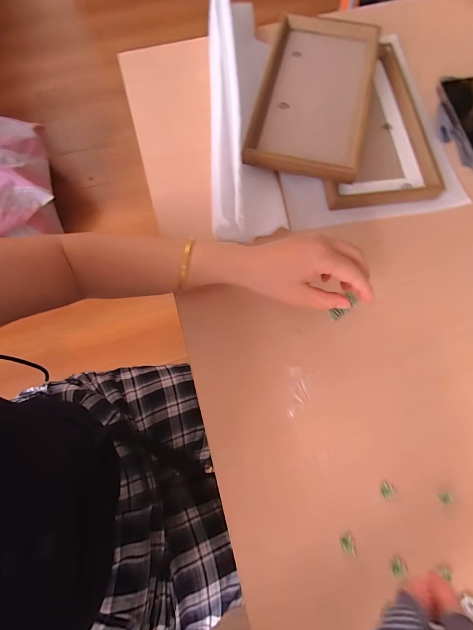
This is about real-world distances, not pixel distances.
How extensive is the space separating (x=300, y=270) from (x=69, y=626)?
0.418m

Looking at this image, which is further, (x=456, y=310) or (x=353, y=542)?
(x=456, y=310)

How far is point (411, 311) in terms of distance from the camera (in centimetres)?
37.0

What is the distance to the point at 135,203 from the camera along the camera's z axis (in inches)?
46.32

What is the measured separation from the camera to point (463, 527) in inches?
12.41

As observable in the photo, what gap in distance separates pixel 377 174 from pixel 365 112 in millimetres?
88

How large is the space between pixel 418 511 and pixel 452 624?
0.118m

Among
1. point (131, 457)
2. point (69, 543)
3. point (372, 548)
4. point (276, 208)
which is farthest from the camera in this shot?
point (276, 208)

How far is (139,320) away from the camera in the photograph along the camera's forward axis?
111.6cm

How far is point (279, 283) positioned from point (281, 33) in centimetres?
39.3

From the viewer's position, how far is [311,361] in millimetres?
352

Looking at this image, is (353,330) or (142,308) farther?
(142,308)

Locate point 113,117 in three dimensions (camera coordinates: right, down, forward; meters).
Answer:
(-0.524, -0.840, 1.280)

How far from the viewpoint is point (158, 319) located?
1.118 meters

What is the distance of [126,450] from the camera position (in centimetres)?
42.2

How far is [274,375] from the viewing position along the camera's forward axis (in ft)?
1.160

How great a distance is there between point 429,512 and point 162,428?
0.358m

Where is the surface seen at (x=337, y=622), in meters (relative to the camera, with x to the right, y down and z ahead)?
(0.090, 0.272, 0.287)

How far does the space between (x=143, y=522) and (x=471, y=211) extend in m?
0.567

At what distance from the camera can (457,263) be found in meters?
0.383

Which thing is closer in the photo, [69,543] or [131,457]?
[69,543]

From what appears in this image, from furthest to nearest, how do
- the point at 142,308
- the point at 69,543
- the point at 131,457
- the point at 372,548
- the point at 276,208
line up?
the point at 142,308 > the point at 276,208 > the point at 131,457 > the point at 69,543 > the point at 372,548

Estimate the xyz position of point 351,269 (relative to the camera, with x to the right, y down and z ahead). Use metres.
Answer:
(0.109, -0.044, 0.293)
